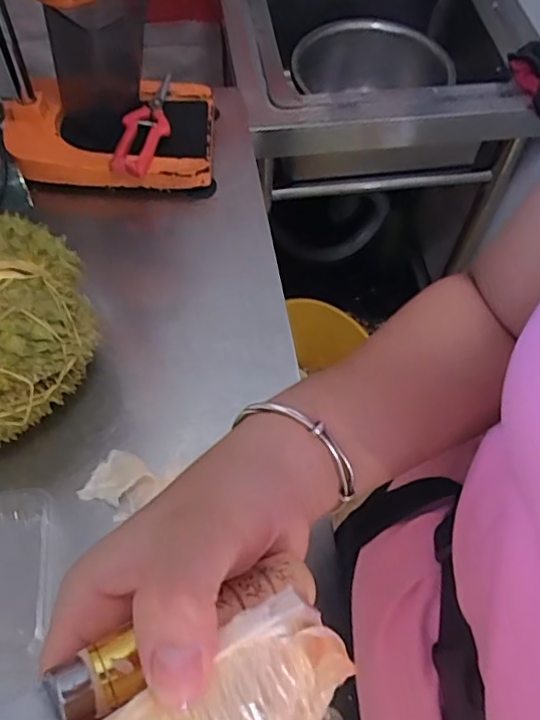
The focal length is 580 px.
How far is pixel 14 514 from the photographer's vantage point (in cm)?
49.8

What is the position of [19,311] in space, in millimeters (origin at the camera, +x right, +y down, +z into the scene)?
(-186, -35, 434)

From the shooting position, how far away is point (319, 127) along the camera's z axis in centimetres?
84.7

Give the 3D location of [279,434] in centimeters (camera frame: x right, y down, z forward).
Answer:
(0.4, 3.1, 23.5)

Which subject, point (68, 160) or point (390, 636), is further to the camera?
point (68, 160)

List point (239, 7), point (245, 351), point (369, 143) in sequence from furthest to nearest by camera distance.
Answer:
point (239, 7) > point (369, 143) > point (245, 351)

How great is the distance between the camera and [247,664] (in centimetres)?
15.7

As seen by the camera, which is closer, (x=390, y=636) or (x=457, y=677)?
(x=457, y=677)

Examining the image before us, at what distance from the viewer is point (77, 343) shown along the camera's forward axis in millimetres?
490

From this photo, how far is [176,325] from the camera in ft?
2.077

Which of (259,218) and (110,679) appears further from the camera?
(259,218)

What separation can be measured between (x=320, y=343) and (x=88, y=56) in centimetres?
59.0

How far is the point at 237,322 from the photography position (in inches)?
25.03

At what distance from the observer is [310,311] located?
1.177m

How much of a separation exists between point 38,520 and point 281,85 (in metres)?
0.941

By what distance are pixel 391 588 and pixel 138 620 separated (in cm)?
22.3

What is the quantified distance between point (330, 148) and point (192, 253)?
32.8 centimetres

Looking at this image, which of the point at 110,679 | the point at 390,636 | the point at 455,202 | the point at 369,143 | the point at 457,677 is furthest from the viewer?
the point at 455,202

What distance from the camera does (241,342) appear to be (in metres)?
0.617

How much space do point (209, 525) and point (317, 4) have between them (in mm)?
1140

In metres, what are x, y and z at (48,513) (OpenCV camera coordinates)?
(-0.193, 0.134, 0.499)

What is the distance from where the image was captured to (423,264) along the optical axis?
4.813 feet

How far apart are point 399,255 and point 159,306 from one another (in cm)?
93.5
